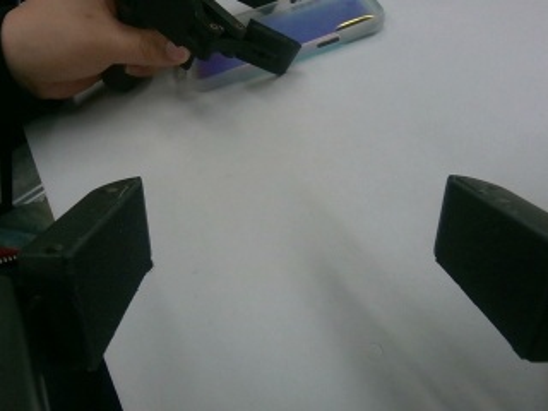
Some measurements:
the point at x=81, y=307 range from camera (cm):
6.7
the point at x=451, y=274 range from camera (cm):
9.9
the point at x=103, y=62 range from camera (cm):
24.9
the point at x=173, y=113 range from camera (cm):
26.7
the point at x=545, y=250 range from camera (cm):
7.1
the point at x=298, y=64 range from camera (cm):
26.3
